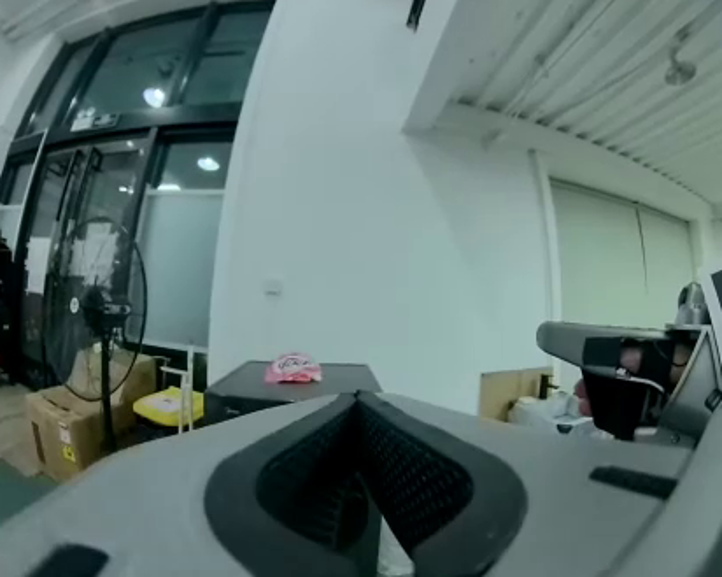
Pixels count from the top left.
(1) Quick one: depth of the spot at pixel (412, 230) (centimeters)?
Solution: 162.9 cm.
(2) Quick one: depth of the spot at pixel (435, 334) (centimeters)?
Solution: 161.8 cm.
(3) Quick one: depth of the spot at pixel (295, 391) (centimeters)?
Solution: 85.1 cm.
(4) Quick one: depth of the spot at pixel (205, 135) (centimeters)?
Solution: 183.9 cm.
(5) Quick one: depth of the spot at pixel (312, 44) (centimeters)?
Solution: 161.0 cm.
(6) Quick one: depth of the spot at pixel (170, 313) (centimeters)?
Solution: 172.4 cm.
